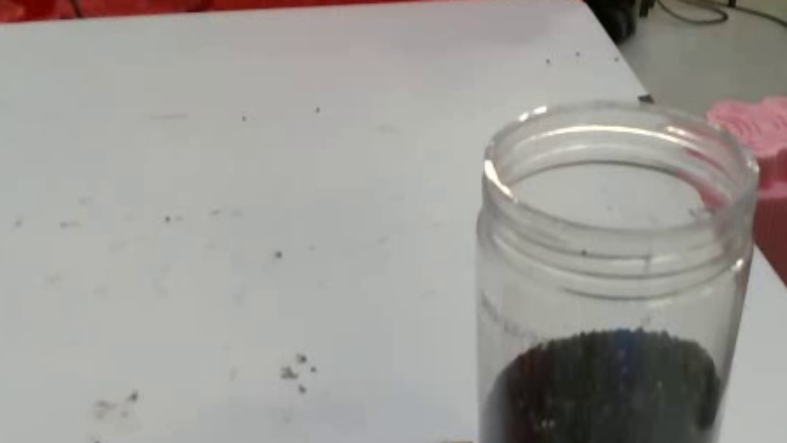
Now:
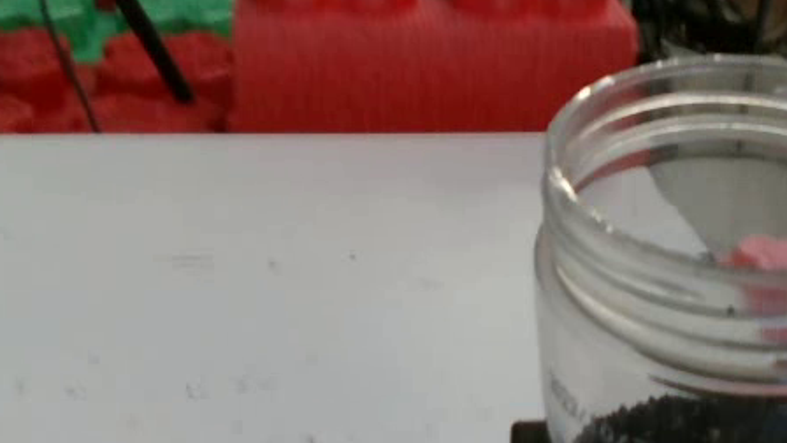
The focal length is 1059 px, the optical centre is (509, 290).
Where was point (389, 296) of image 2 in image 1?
[350, 139]
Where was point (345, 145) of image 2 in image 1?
[311, 16]
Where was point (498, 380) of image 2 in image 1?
[447, 201]
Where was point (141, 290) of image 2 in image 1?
[126, 144]
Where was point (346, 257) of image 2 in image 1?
[312, 109]
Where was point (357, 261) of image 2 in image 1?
[322, 112]
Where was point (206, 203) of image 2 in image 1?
[183, 71]
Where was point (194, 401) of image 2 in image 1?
[176, 228]
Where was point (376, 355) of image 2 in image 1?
[339, 187]
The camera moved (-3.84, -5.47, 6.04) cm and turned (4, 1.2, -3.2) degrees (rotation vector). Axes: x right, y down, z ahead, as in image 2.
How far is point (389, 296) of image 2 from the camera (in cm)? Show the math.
Same point in image 1: (350, 139)
Lens distortion: small
With the camera's turn undone = (350, 139) rotated by (-4, -1.2, 3.2) degrees = (335, 204)
Parallax in y = 204 - 296 = -92 px
Pixels from centre = 204 - 290 = -86 px
Depth = (focal length · move down - pixels from centre · move ahead) / parallax = (1059 · (-5.47) - (-86) · 6.04) / (-92) = (-5792.73 - (-519.44)) / (-92) = -5273.29 / (-92) = 57.3 cm
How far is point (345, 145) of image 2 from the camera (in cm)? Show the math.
Same point in image 1: (311, 16)
Lens distortion: small
With the camera's turn undone = (311, 16) rotated by (-4, -1.2, 3.2) degrees = (305, 82)
Parallax in y = 82 - 145 = -63 px
Pixels from centre = 82 - 290 = -208 px
Depth = (focal length · move down - pixels from centre · move ahead) / parallax = (1059 · (-5.47) - (-208) · 6.04) / (-63) = (-5792.73 - (-1256.32)) / (-63) = -4536.41 / (-63) = 72.0 cm
